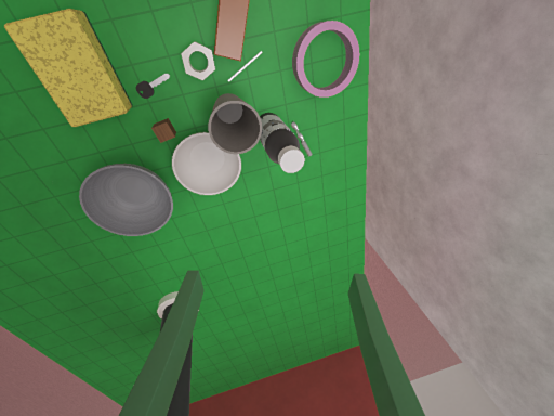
Prompt: If I'm looking through this camera, how far away is the nut at <190, 67>? Round it.
Response: 34 cm

Prompt: In this picture, how far from the camera is the bottle at <280, 143>? Round it.
Response: 33 cm

Prompt: Less than 20 cm from the camera: is that where the block at <163, 130> is? Reply YES or NO.
Response: NO

Prompt: Nearer to camera: the cup at <234, 125>, or the surface at <284, 306>?
Response: the cup at <234, 125>

